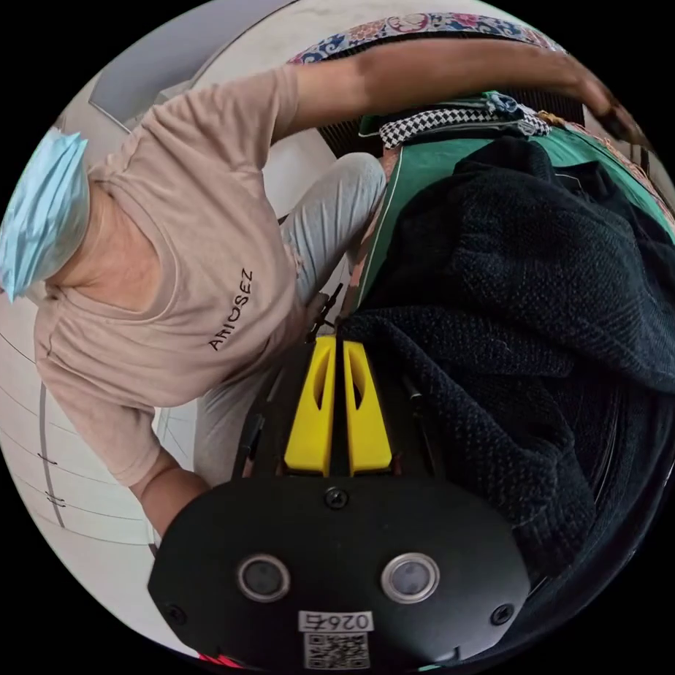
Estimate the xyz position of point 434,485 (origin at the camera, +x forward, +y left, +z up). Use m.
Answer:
(0.044, -0.027, -0.041)

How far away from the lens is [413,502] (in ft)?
0.13

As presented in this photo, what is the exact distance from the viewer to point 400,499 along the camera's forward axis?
1.65 inches

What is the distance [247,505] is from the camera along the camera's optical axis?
40 mm

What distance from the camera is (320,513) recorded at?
40mm

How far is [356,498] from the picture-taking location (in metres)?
0.04

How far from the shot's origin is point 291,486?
0.150 feet

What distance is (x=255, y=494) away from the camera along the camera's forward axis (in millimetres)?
43

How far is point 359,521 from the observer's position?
1.49 inches

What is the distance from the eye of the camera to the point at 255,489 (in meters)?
0.04
